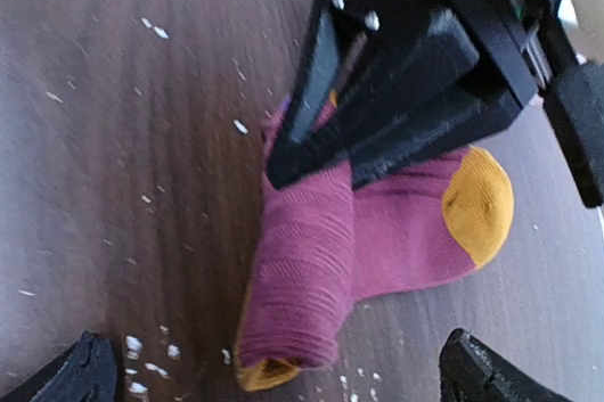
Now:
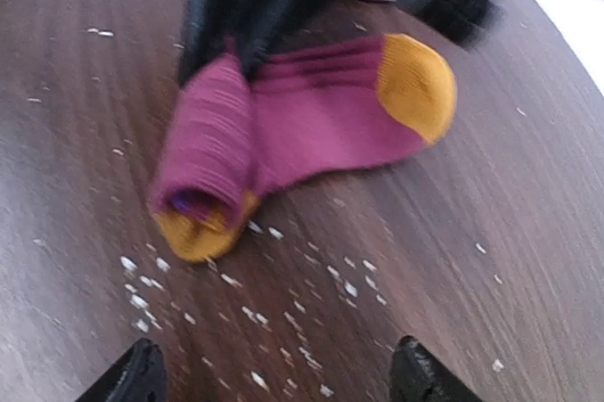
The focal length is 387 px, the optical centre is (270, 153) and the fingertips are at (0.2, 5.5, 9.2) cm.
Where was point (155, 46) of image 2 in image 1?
[215, 67]
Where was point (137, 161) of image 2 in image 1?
[167, 218]
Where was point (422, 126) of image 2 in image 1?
[474, 249]
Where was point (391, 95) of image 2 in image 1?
[453, 207]
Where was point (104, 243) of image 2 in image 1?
[110, 314]
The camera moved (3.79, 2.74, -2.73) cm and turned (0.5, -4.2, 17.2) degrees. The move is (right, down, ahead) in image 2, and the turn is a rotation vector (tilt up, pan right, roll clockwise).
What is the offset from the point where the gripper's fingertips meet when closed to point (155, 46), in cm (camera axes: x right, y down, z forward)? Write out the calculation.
In image 1: (215, 67)
Lens distortion: too large to triangulate
Depth ≈ 18.5 cm
Right of the camera ≈ -5.8 cm
Down from the camera ≈ -5.4 cm
Offset = (right, down, depth) − fingertips = (-5.8, -5.4, 18.5) − (0.2, 5.5, 9.2) = (-6.0, -10.9, 9.3) cm
Between the fingers? no
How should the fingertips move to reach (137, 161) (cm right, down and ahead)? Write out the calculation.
In image 1: (167, 218)
Lens distortion: small
With the camera's turn undone = (167, 218) rotated by (-0.5, 4.2, -17.2) degrees = (220, 243)
Parallax in x = 220 − 137 = 83 px
Pixels from centre = 220 − 270 = -50 px
Depth = (focal length × move right − pixels from centre × move ahead) ÷ parallax = (387 × 3.79 − (-50) × (-2.73)) ÷ 83 = (1466.73 − 136.5) ÷ 83 = 1330.23 ÷ 83 = 16.0 cm
Right of the camera ≈ -5.7 cm
Down from the camera ≈ 0.3 cm
Offset = (right, down, depth) − fingertips = (-5.7, 0.3, 16.0) − (0.2, 5.5, 9.2) = (-5.9, -5.2, 6.8) cm
Between the fingers? no
